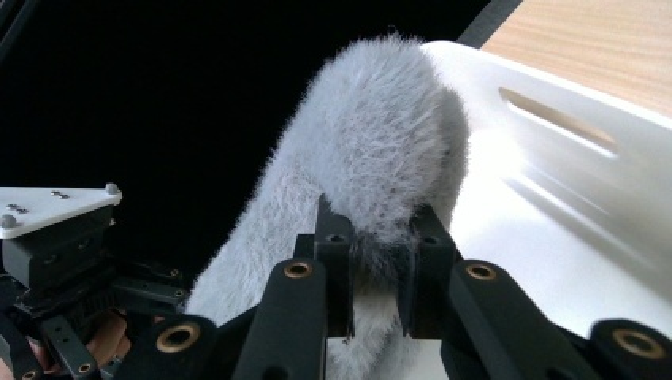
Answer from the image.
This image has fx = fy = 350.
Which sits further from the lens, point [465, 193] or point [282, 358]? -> Point [465, 193] is deeper.
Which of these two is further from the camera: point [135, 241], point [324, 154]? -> My answer is point [135, 241].
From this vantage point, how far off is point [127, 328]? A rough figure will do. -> The depth is 26 cm.
